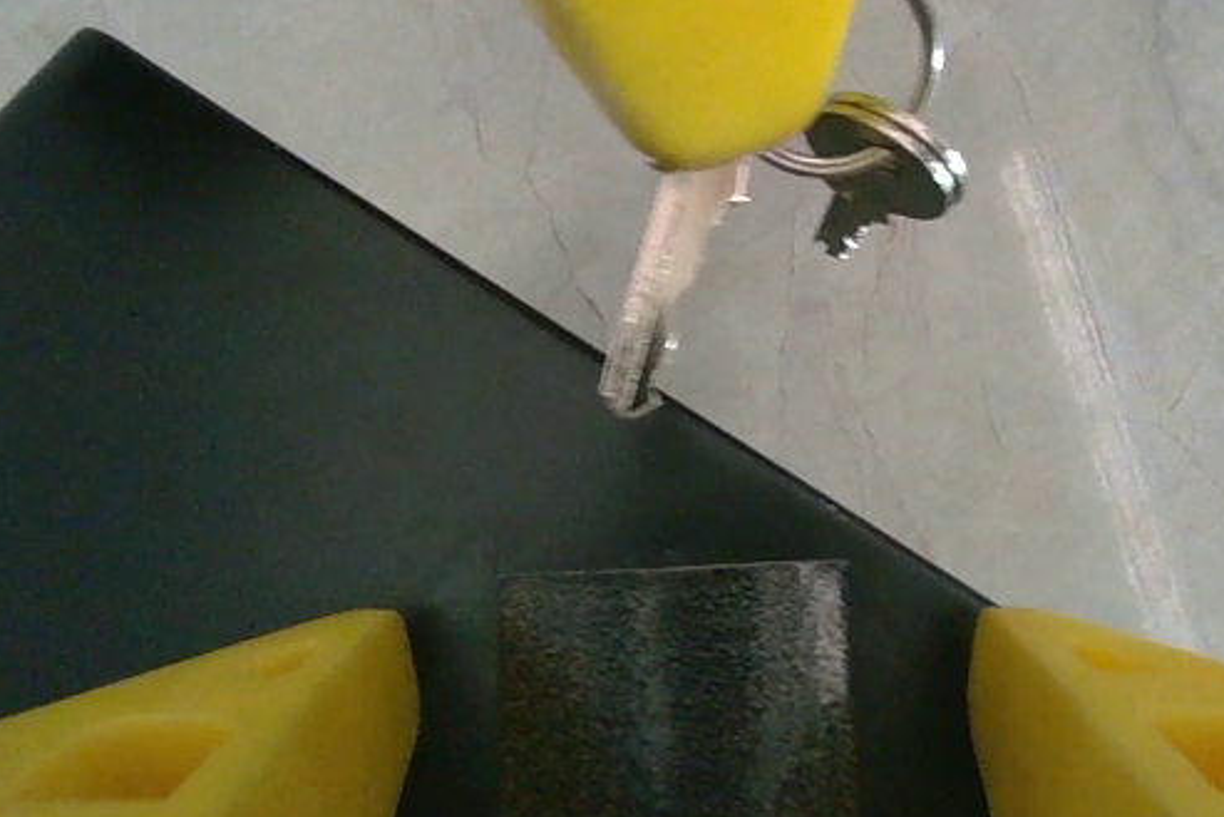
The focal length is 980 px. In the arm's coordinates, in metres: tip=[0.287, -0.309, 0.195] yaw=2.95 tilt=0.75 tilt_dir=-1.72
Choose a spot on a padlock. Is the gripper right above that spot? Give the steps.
Padlock: at (676, 713)
Going straight down, the gripper lands at: (689, 662)
Offset right in the picture ≈ -0.001 m
Offset up in the picture ≈ -0.003 m
Picture right, in the arm's axes = (cos(yaw), sin(yaw)) = (cos(2.95), sin(2.95)) = (-0.982, 0.190)
Picture up, in the arm's axes = (-sin(yaw), cos(yaw)) = (-0.190, -0.982)
Move = offset right × picture right + offset up × picture up = -0.001 × (-0.982, 0.190) + (-0.003) × (-0.190, -0.982) = (0.002, 0.003) m
Goal = tip + move = (0.287, -0.309) + (0.002, 0.003) = (0.289, -0.306) m
Length of the move = √(0.002² + 0.003²) = 0.004 m
Lined up (within 0.02 m)? 0.004 < 0.02, so yes
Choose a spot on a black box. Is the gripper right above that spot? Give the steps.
Black box: at (199, 443)
Going straight down, the gripper lands at: (689, 662)
Offset right in the picture ≈ -0.052 m
Offset up in the picture ≈ 0.022 m
Picture right, in the arm's axes = (cos(yaw), sin(yaw)) = (cos(2.95), sin(2.95)) = (-0.982, 0.190)
Picture up, in the arm's axes = (-sin(yaw), cos(yaw)) = (-0.190, -0.982)
Move = offset right × picture right + offset up × picture up = -0.052 × (-0.982, 0.190) + 0.022 × (-0.190, -0.982) = (0.047, -0.031) m
Goal = tip + move = (0.287, -0.309) + (0.047, -0.031) = (0.334, -0.340) m
Length of the move = √(0.047² + (-0.031)²) = 0.056 m
Lined up (within 0.02 m)? 0.056 ≥ 0.02, so no
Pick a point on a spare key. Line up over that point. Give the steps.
Spare key: at (885, 157)
Going straight down, the gripper lands at: (689, 662)
Offset right in the picture ≈ 0.019 m
Offset up in the picture ≈ 0.045 m
Picture right, in the arm's axes = (cos(yaw), sin(yaw)) = (cos(2.95), sin(2.95)) = (-0.982, 0.190)
Picture up, in the arm's axes = (-sin(yaw), cos(yaw)) = (-0.190, -0.982)
Move = offset right × picture right + offset up × picture up = 0.019 × (-0.982, 0.190) + 0.045 × (-0.190, -0.982) = (-0.027, -0.041) m
Goal = tip + move = (0.287, -0.309) + (-0.027, -0.041) = (0.260, -0.350) m
Length of the move = √((-0.027)² + (-0.041)²) = 0.049 m
Lined up before moving (within 0.02 m)? 0.049 ≥ 0.02, so no
